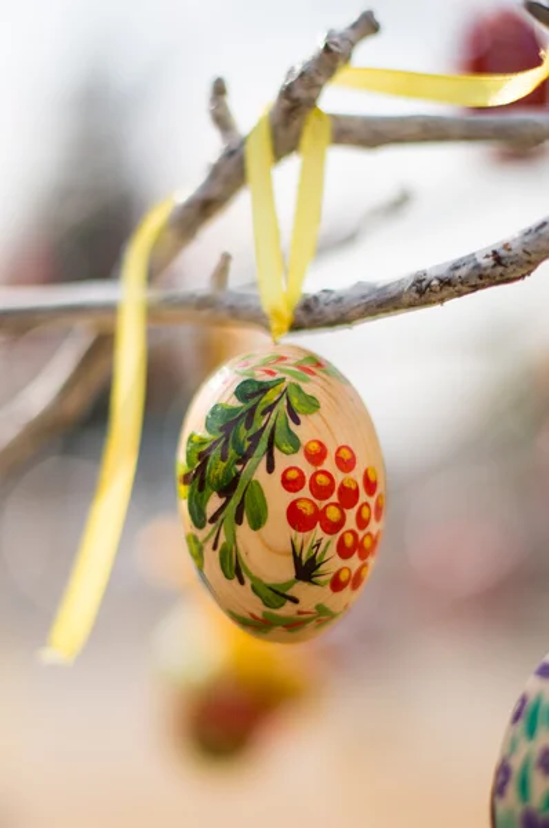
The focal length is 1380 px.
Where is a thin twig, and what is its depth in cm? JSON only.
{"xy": [222, 113], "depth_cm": 30.6}
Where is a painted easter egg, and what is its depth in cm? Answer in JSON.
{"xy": [282, 491], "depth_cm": 25.7}
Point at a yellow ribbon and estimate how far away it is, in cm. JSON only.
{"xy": [113, 451], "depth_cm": 31.1}
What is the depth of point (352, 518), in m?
0.264
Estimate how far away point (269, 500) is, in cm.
25.7
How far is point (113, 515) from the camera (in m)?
0.299
